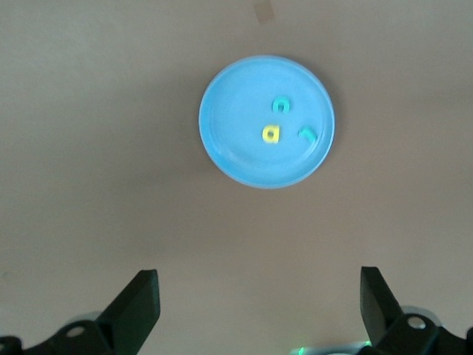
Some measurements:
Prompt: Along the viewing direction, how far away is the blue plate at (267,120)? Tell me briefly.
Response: Approximately 516 mm.

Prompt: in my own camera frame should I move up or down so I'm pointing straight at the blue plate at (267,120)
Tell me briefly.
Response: Go up to aim at the blue plate at (267,120).

